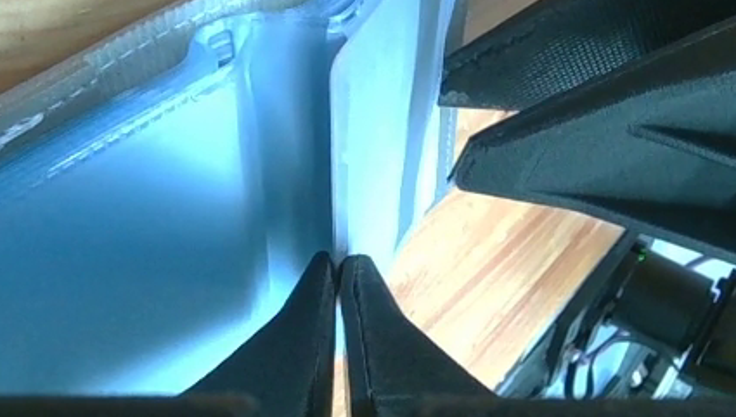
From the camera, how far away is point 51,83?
0.09m

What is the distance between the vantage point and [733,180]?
17.0cm

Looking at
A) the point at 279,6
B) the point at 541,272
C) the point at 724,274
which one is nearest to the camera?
the point at 279,6

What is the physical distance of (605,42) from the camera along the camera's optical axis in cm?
17.6

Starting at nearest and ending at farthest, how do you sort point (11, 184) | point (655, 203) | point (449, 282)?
point (11, 184) < point (655, 203) < point (449, 282)

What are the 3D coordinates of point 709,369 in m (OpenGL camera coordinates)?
(0.222, -0.104, -0.496)

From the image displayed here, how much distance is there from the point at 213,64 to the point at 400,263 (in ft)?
0.41

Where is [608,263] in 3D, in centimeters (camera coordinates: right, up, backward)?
(16.6, -3.8, -52.3)

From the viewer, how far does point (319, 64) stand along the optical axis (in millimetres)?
121

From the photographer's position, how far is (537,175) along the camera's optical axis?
0.524 feet

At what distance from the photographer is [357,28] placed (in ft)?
0.41

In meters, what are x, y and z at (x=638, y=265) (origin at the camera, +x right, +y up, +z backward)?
(0.192, -0.040, -0.538)

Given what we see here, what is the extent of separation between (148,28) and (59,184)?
0.082ft

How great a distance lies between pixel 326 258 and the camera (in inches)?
5.31

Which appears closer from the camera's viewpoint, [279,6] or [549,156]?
[279,6]

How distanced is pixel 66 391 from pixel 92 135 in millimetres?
41

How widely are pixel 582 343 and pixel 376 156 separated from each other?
0.41 metres

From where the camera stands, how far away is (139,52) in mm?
101

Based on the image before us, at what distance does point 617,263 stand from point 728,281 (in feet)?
0.25

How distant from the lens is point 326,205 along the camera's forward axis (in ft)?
0.45

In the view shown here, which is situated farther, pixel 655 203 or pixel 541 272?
pixel 541 272

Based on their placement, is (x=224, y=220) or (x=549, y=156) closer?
(x=224, y=220)
